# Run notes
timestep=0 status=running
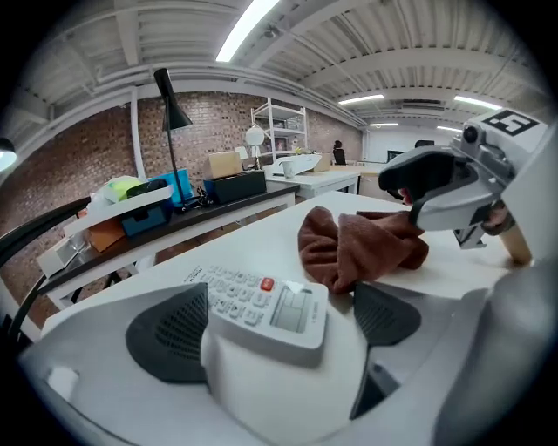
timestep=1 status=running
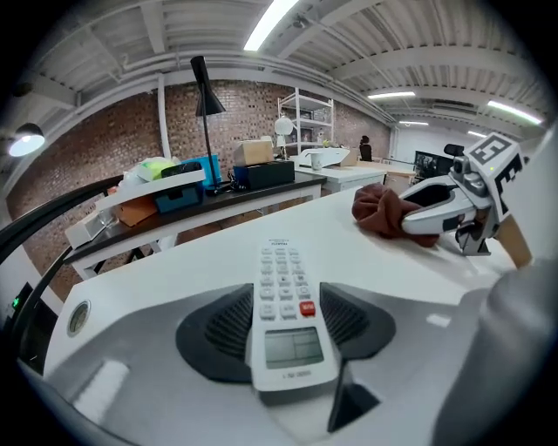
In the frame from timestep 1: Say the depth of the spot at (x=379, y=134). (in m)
4.33
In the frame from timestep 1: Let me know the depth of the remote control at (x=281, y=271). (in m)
0.10
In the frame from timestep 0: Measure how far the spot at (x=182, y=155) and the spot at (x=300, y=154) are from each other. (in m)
2.01
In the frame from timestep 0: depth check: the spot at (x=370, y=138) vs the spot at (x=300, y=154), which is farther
spot at (x=370, y=138)
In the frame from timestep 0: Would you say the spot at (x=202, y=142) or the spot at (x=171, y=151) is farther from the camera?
spot at (x=202, y=142)
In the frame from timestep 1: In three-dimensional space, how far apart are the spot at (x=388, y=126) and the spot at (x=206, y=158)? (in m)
7.78
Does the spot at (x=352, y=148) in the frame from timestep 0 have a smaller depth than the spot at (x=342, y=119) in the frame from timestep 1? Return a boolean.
False
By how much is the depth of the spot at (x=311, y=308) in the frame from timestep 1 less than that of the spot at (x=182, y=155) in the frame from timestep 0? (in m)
1.68
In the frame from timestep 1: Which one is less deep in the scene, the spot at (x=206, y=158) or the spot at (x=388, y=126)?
spot at (x=206, y=158)
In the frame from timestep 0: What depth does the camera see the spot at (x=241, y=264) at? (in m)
0.16
